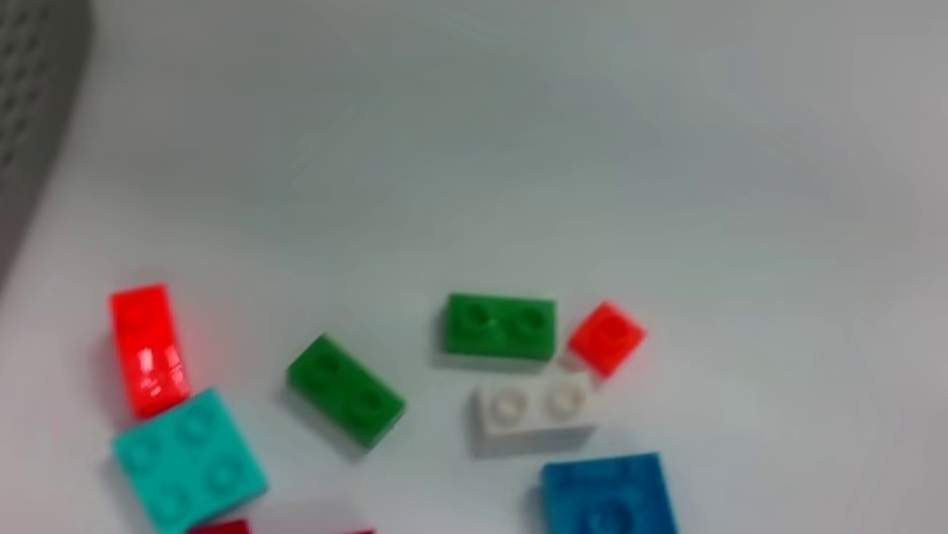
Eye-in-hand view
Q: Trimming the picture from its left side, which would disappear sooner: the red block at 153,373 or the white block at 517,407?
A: the red block
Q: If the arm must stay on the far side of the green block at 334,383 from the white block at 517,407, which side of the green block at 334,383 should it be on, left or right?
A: left
